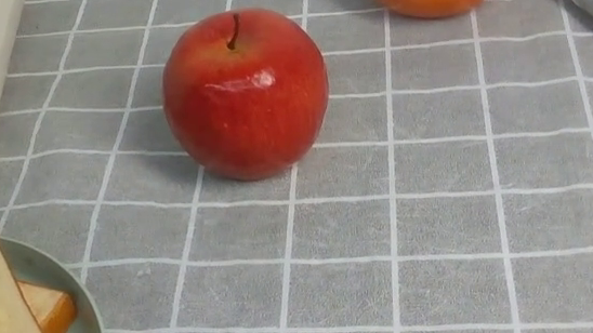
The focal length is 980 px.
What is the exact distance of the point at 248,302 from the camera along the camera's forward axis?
0.433 metres

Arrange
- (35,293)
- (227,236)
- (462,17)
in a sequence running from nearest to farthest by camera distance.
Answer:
1. (35,293)
2. (227,236)
3. (462,17)

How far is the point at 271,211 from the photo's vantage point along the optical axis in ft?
1.553

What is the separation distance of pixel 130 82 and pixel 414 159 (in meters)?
0.178

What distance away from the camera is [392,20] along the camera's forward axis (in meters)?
0.579

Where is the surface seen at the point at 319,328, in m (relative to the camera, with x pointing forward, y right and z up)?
(0.419, 0.010, -0.069)

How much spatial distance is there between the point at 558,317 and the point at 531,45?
0.186 metres

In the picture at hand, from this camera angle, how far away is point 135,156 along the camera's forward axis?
51.5 centimetres

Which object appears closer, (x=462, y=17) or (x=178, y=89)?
(x=178, y=89)

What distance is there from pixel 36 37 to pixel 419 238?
0.976ft

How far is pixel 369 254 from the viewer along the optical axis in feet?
1.465

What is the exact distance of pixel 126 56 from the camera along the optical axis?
1.919 ft

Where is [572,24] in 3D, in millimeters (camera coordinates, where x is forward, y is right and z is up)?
(554, 151, 78)

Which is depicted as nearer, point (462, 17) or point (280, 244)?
point (280, 244)

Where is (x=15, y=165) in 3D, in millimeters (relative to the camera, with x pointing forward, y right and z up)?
(520, -151, 0)

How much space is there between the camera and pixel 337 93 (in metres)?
0.535

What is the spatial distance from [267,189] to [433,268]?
0.095 m

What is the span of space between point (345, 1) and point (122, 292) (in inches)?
9.67

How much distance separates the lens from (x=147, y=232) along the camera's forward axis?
0.470m

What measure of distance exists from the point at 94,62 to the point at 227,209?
16.2 cm

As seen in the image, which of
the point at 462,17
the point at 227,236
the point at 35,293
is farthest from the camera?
the point at 462,17

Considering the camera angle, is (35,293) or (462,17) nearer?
(35,293)

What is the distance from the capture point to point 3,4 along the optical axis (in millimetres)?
550
